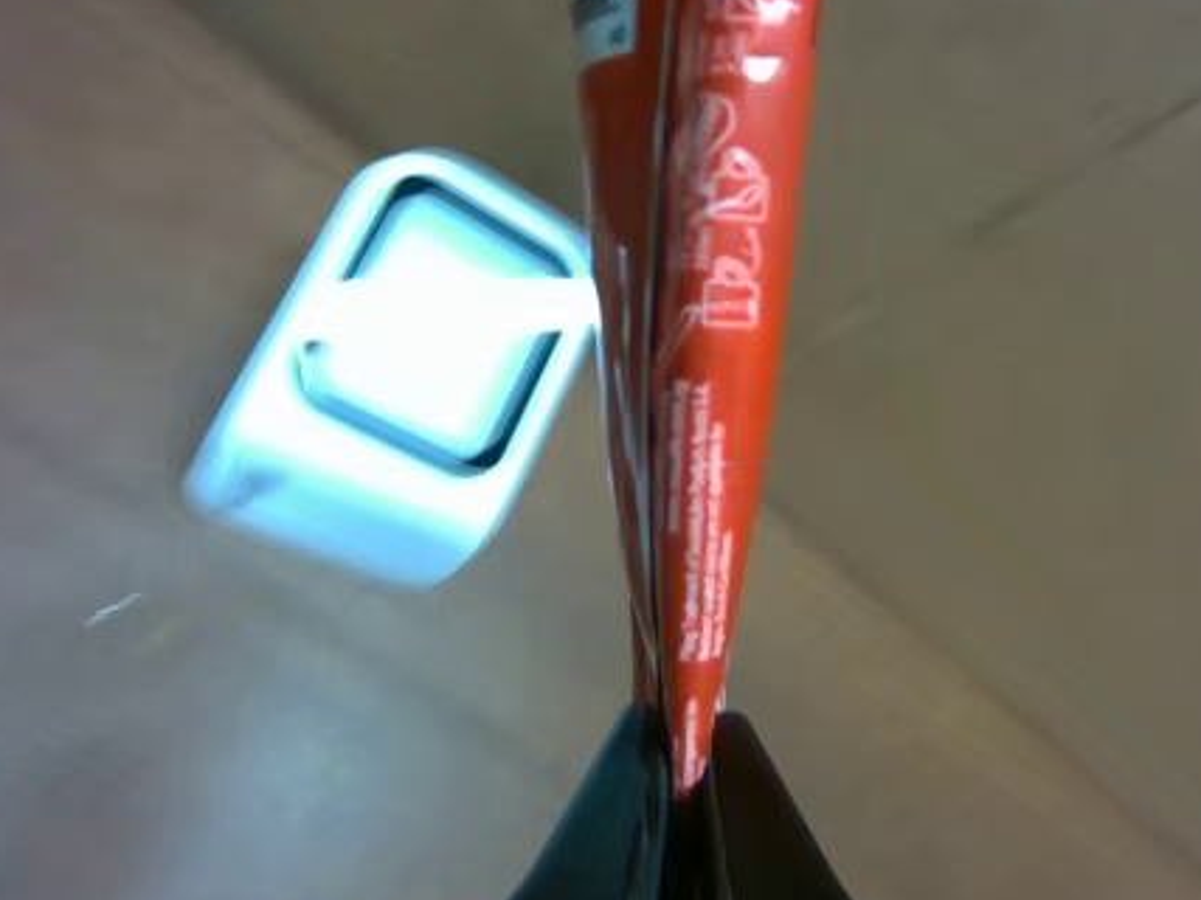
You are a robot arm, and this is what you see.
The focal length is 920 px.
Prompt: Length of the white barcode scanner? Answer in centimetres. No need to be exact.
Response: Estimated 15 cm.

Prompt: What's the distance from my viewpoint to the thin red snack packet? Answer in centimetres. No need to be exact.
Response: 8 cm, roughly.

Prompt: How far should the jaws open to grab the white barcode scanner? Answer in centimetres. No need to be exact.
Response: My estimate is 9 cm.

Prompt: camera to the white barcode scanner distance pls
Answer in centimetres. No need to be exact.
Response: It's 29 cm away.

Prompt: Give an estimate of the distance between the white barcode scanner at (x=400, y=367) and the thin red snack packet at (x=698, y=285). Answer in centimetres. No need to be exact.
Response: 23 cm

